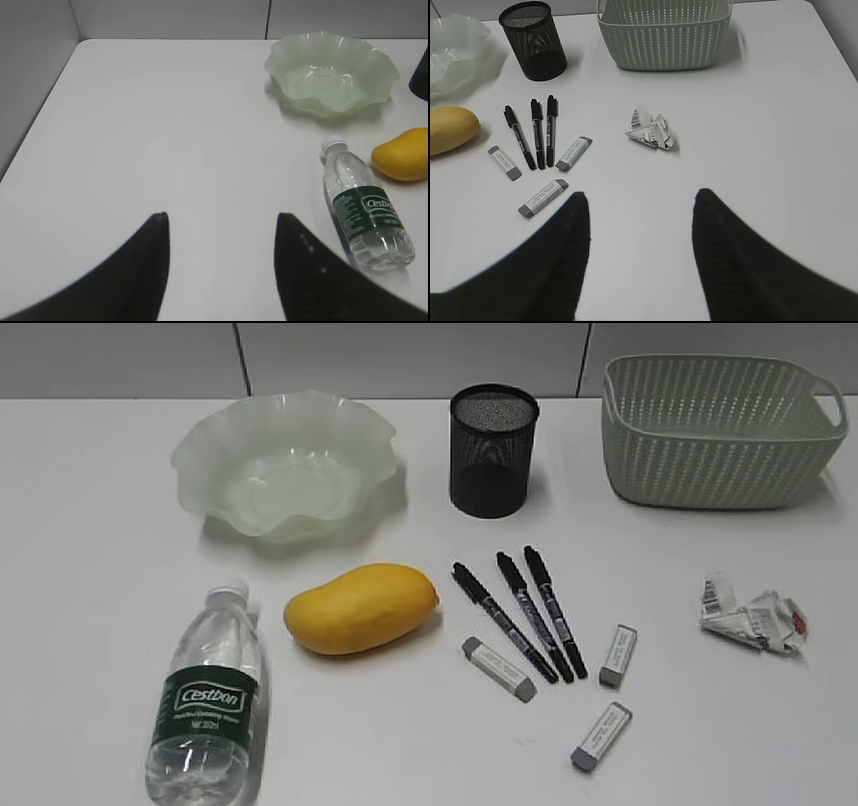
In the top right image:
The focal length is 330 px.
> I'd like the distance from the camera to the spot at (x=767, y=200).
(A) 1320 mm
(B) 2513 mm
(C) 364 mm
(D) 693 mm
C
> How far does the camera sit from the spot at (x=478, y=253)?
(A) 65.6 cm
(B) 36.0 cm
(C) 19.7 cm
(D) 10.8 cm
B
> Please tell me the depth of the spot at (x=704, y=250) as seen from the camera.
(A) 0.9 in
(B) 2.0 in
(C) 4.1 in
C
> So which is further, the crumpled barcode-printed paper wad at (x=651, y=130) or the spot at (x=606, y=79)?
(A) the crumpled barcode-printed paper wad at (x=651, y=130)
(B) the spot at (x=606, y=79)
B
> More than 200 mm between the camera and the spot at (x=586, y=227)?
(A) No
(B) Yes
A
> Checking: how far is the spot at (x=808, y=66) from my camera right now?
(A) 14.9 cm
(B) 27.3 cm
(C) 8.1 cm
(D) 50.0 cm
D
